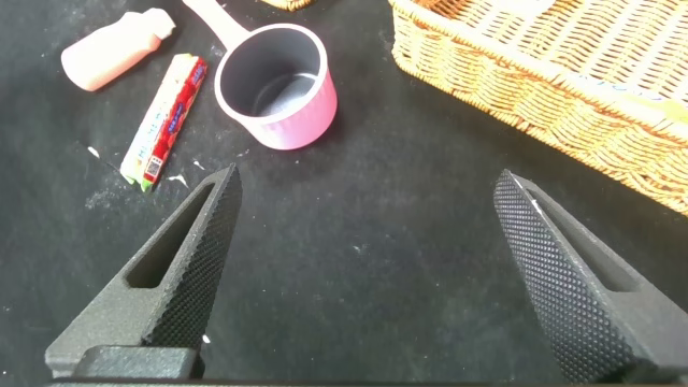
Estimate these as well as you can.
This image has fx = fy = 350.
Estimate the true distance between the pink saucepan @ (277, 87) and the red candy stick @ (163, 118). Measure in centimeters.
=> About 10.6 cm
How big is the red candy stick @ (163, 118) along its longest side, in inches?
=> About 5.2 in
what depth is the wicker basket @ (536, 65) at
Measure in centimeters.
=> About 19.8 cm
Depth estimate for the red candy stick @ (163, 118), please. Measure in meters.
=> About 0.313 m
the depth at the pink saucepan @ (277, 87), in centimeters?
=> About 31.6 cm
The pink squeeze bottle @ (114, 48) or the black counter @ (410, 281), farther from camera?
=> The pink squeeze bottle
